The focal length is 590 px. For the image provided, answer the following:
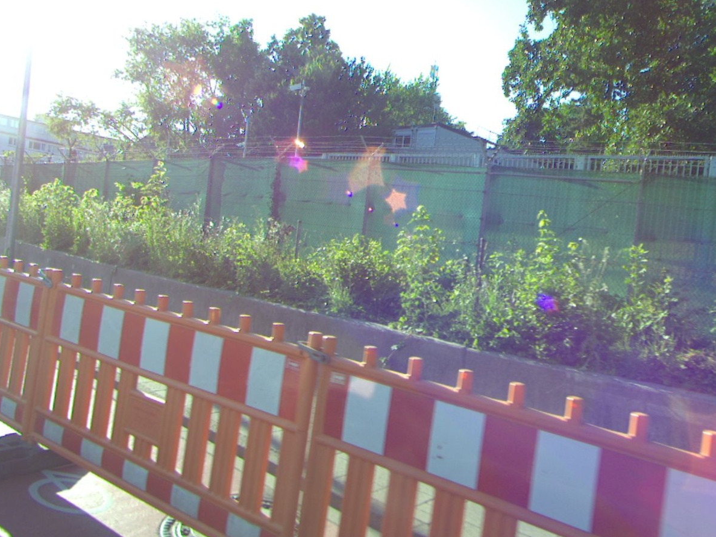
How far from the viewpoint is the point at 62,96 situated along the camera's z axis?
2180 inches

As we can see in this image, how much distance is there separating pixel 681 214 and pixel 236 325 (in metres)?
5.71

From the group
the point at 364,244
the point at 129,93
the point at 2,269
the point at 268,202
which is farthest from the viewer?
the point at 129,93

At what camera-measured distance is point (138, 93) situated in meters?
59.9

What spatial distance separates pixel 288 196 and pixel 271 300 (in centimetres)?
510

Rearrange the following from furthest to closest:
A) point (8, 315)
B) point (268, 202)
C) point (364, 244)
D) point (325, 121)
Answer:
point (325, 121), point (268, 202), point (364, 244), point (8, 315)

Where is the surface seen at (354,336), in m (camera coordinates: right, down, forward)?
(-0.02, 0.67, 6.14)

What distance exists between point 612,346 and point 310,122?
107 feet

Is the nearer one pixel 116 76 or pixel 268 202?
pixel 268 202

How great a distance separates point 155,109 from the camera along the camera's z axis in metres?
55.8

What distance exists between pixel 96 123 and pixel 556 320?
190 feet

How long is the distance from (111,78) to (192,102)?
7071mm

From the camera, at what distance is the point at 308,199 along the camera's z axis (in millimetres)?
11879

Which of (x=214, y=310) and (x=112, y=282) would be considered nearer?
(x=214, y=310)

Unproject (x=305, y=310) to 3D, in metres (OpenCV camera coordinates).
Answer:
(-0.58, 0.46, 6.96)

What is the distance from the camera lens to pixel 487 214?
9.07m

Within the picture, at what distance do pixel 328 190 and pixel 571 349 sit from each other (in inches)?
291

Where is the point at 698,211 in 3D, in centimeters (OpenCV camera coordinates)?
(424, -68, 689)

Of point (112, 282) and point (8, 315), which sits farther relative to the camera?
point (112, 282)

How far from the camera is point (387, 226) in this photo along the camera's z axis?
10427 millimetres

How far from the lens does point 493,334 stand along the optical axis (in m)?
5.29

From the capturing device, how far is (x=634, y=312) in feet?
20.8

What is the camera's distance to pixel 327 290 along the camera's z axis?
734 cm
